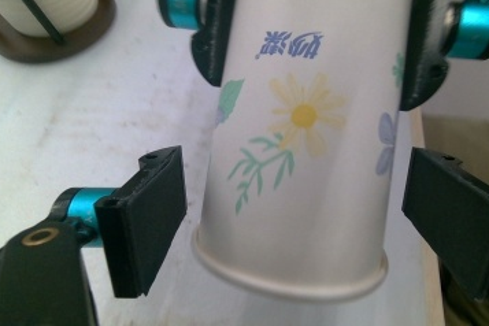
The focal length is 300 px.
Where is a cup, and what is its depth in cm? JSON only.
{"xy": [286, 239], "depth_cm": 8.2}
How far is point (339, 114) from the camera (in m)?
0.069
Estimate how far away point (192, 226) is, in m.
0.184
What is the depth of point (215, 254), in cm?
8.9
